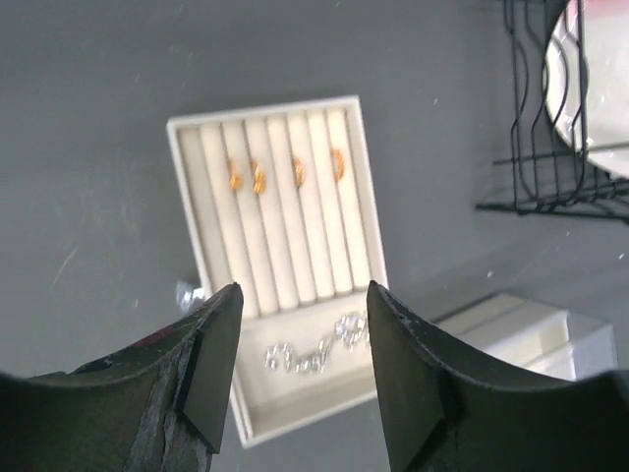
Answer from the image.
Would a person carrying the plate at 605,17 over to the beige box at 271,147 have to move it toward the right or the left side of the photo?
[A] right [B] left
[B]
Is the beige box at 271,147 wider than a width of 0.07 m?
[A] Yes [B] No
[A]
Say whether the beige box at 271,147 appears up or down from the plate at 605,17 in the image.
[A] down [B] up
[A]
